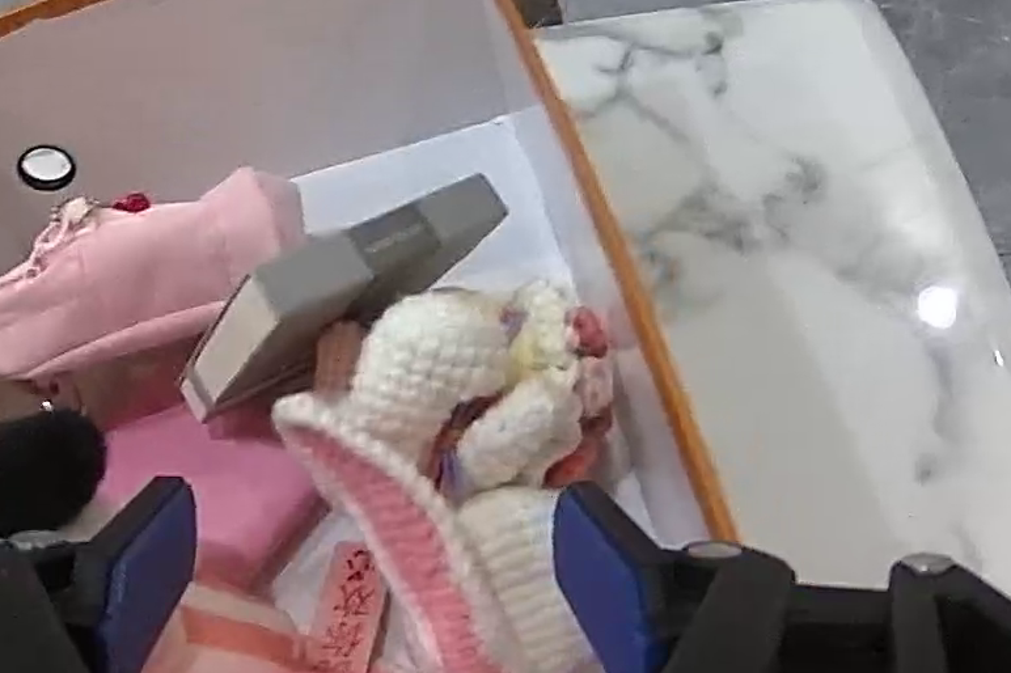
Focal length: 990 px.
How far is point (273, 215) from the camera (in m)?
0.283
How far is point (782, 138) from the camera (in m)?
0.357
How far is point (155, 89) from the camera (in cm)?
35.4
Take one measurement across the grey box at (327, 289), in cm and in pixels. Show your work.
Physical span ≈ 10.9 cm
Edges: (186, 398), (479, 173)
Span in pixels = sqrt((479 - 186)^2 + (398 - 173)^2) = 369 px
